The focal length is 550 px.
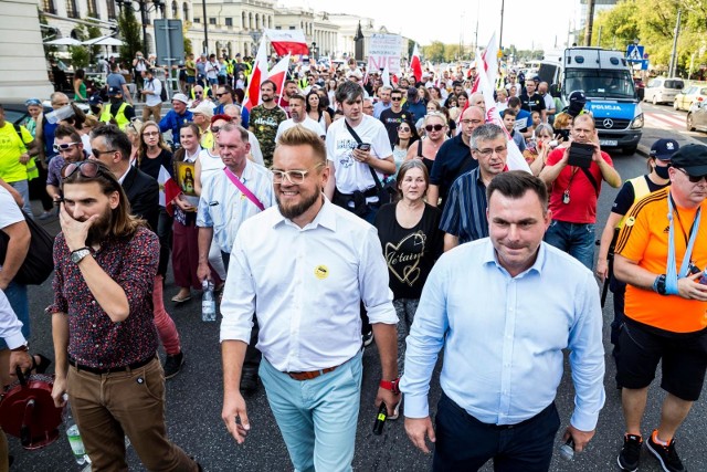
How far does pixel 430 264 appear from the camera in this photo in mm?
4242

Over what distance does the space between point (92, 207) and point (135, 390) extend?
904 millimetres

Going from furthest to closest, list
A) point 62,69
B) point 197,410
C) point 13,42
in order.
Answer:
point 62,69
point 13,42
point 197,410

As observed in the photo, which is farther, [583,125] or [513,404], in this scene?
[583,125]

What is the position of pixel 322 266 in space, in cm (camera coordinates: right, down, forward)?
(-14, 14, 240)

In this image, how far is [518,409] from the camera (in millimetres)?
2232

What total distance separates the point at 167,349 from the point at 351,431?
8.26 ft

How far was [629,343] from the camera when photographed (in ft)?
10.9

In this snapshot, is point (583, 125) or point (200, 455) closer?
point (200, 455)

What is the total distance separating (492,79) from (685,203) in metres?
3.44

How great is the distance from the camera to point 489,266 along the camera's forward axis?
2182mm

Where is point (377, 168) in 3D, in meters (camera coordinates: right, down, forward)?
(0.24, -0.69, 5.66)

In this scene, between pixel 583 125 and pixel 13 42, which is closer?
pixel 583 125

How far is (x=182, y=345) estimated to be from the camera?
506cm

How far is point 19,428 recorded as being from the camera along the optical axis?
10.1 ft

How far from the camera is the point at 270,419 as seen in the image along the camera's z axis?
3973 mm

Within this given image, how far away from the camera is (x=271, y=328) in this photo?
2.48 metres

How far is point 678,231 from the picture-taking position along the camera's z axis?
2.99m

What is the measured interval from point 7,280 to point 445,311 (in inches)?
103

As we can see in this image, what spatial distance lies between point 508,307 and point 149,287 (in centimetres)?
169

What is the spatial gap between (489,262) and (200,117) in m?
6.02

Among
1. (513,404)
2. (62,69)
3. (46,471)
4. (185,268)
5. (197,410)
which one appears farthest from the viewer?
(62,69)

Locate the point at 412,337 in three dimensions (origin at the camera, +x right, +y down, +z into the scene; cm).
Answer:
(26, 44, 238)
